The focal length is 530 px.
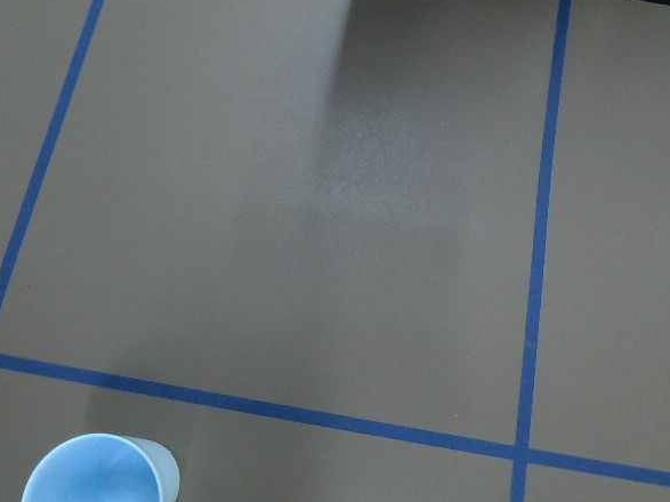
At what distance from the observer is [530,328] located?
40.0 cm

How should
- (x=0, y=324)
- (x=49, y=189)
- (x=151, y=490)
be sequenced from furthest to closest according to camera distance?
(x=49, y=189)
(x=0, y=324)
(x=151, y=490)

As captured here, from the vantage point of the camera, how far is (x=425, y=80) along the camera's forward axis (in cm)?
44.7

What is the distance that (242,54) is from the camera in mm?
447

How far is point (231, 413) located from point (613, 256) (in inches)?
12.48

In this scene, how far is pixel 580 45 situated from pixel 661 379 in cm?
28.5

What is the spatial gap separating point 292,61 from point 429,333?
253 mm

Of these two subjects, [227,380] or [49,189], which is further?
[49,189]

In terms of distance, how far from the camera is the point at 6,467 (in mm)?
364

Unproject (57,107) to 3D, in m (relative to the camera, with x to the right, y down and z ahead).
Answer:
(-0.228, -0.118, 0.430)

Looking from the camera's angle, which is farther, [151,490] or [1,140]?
[1,140]

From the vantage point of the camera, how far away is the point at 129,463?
0.366m

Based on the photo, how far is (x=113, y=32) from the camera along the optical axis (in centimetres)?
44.8

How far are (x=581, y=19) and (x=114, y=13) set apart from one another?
40.7 centimetres

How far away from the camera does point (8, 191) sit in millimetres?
412

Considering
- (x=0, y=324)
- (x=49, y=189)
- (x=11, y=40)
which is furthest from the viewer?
(x=11, y=40)

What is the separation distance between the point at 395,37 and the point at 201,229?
0.234m

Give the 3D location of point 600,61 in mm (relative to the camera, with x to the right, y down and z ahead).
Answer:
(229, -164, 457)

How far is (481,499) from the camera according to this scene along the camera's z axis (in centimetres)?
37.0

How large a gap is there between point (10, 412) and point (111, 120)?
235mm

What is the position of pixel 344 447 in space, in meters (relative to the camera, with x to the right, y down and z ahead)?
(0.007, 0.141, 0.375)

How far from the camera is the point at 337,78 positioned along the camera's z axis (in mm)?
445

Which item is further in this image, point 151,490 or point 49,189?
point 49,189
